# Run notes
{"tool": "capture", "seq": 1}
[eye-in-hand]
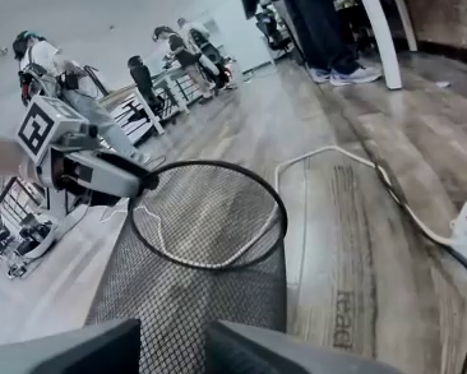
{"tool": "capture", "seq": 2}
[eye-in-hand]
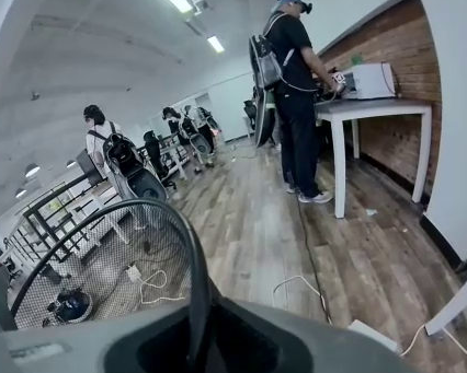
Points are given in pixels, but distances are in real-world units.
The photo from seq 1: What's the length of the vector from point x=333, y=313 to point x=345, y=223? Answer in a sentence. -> A straight line from point x=333, y=313 to point x=345, y=223 would be 16.7 centimetres long.
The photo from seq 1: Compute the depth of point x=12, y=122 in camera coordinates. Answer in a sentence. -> The camera depth at point x=12, y=122 is 288.5 centimetres.
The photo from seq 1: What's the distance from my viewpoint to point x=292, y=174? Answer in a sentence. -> Relative to the camera, point x=292, y=174 sits at a depth of 54.3 centimetres.
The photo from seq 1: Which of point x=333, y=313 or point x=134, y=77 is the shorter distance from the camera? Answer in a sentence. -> In the depth comparison of point x=333, y=313 and point x=134, y=77, the closer one is point x=333, y=313.
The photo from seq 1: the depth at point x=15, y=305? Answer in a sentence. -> Point x=15, y=305 has a depth from the camera of 47.4 centimetres.
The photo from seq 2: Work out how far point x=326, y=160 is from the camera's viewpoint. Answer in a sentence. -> The z-distance from the camera to point x=326, y=160 is 219.5 centimetres.
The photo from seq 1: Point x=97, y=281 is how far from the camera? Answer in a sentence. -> From the lens, point x=97, y=281 is about 44.9 centimetres away.
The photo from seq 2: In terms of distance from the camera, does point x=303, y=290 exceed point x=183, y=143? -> No.
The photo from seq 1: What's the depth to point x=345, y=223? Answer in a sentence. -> Judging by eye, point x=345, y=223 is 34.9 centimetres from the camera.
